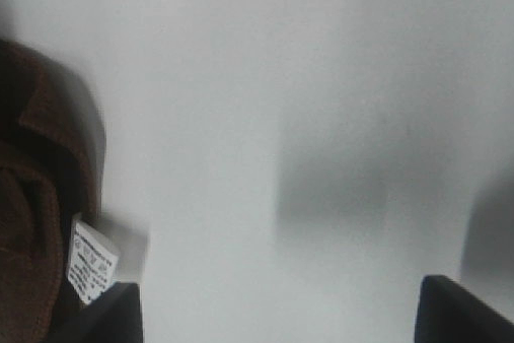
does the gripper need to shift right to line up with the towel @ (1, 214)
A) Yes B) No
=> B
What's the fingertip-to-target distance if the target is the label @ (93, 258)?
A) 16 centimeters B) 11 centimeters
=> B
